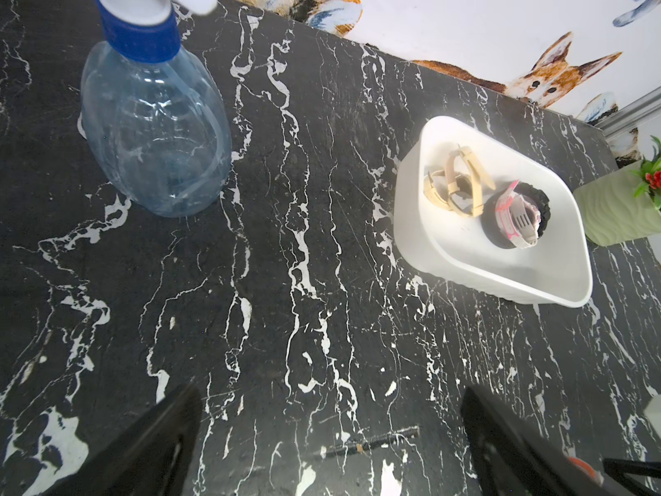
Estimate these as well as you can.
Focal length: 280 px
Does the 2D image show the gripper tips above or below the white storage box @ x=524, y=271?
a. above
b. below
b
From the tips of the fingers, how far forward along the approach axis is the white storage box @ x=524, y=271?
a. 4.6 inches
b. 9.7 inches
b
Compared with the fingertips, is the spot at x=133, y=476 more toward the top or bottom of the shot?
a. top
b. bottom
b
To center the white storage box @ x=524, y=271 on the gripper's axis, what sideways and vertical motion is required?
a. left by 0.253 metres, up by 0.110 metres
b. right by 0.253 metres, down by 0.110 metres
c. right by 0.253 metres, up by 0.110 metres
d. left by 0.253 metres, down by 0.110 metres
b
